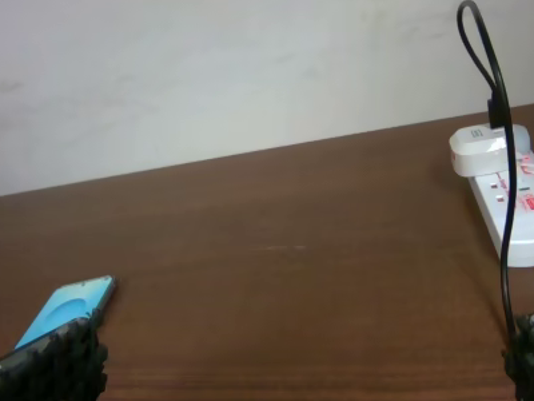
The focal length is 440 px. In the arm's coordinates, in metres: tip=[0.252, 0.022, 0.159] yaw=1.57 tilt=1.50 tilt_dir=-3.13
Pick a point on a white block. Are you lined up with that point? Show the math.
White block: at (482, 149)
Where the gripper would land if lowered vertically: below the picture
Offset right in the picture ≈ 0.132 m
Offset up in the picture ≈ 0.300 m
Picture right, in the arm's axes = (cos(yaw), sin(yaw)) = (cos(1.57), sin(1.57)) = (0.001, 1.000)
Picture up, in the arm's axes = (-sin(yaw), cos(yaw)) = (-1.000, 0.001)
Move = offset right × picture right + offset up × picture up = 0.132 × (0.001, 1.000) + 0.300 × (-1.000, 0.001) = (-0.300, 0.132) m
Goal = tip + move = (0.252, 0.022) + (-0.300, 0.132) = (-0.048, 0.154) m
Distance to move = √((-0.300)² + 0.132²) = 0.328 m
Lined up (within 0.02 m)? 0.328 ≥ 0.02, so no
